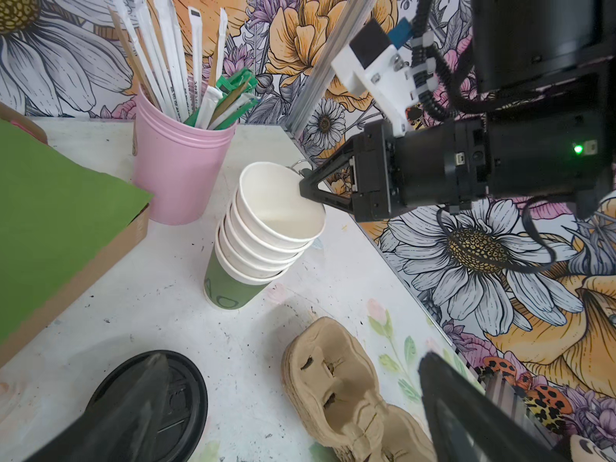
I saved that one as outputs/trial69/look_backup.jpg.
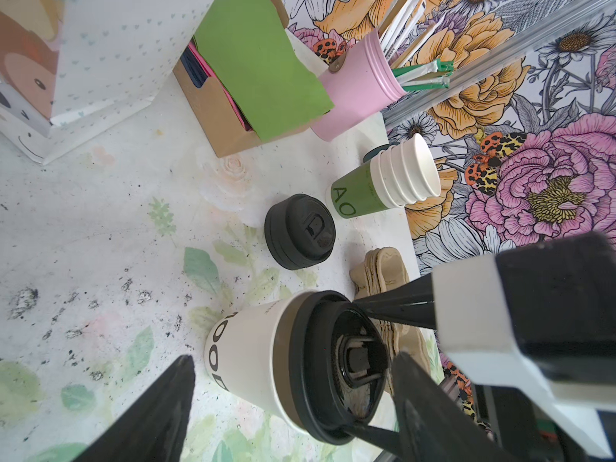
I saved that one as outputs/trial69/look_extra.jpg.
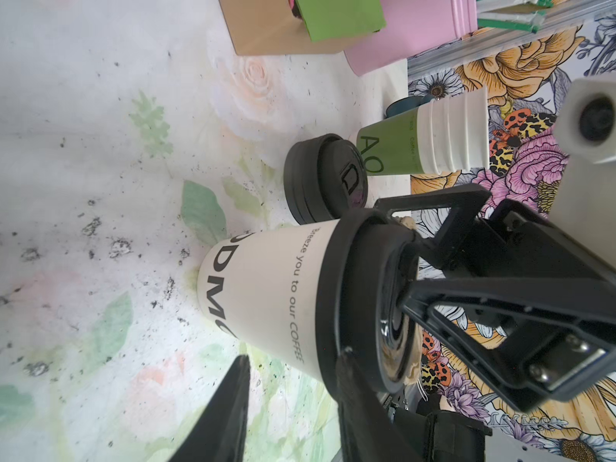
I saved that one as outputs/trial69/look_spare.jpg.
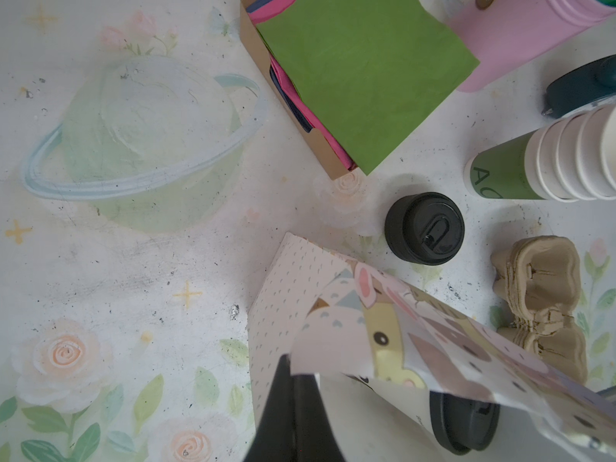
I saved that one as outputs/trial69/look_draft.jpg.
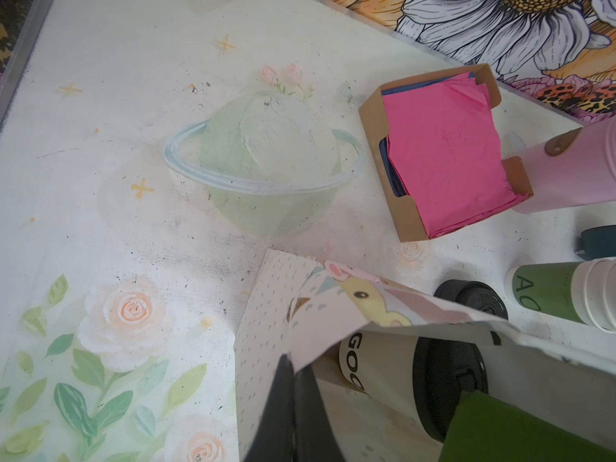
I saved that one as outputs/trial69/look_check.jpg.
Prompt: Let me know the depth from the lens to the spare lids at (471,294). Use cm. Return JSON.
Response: {"result_cm": 37.5}

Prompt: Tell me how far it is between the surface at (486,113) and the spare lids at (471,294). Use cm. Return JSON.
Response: {"result_cm": 26.3}

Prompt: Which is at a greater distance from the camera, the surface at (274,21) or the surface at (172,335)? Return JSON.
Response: {"result": "surface at (274,21)"}

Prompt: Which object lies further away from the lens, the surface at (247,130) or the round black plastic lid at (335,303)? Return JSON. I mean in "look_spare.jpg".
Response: {"result": "surface at (247,130)"}

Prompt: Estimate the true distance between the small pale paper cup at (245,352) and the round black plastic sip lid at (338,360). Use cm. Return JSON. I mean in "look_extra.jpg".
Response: {"result_cm": 6.7}

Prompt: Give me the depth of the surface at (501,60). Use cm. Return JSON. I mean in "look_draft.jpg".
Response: {"result_cm": 33.0}

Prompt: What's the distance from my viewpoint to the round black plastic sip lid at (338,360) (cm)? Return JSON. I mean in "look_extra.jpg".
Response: {"result_cm": 16.6}

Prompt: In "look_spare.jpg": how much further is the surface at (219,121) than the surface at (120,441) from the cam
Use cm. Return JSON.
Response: {"result_cm": 5.4}

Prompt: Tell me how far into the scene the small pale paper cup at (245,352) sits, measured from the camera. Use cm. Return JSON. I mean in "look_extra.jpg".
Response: {"result_cm": 18.6}

